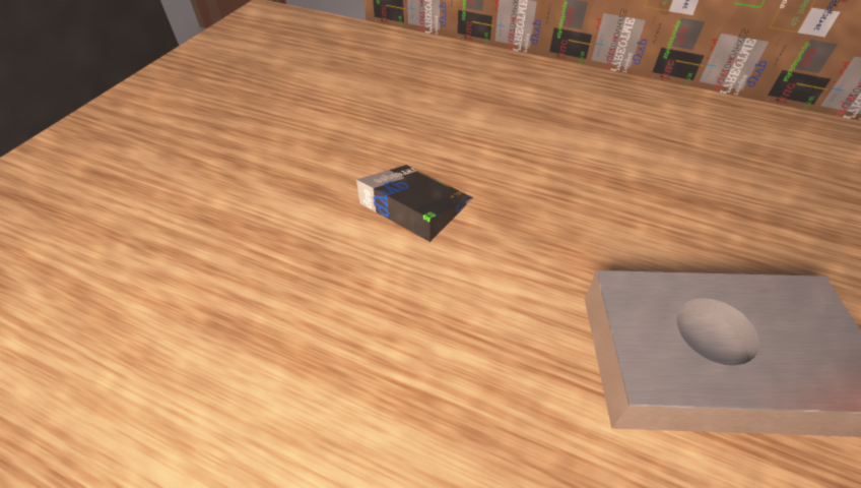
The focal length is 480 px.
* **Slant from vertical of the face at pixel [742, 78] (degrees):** 0 degrees
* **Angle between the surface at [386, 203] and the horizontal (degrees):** 90 degrees
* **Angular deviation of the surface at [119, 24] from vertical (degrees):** 0 degrees
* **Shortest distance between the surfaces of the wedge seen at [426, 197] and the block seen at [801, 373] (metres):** 0.104 m
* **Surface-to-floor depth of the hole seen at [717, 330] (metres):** 0.012 m
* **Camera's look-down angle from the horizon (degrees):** 49 degrees
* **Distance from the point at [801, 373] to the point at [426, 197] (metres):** 0.229 m
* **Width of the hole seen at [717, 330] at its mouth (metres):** 0.039 m
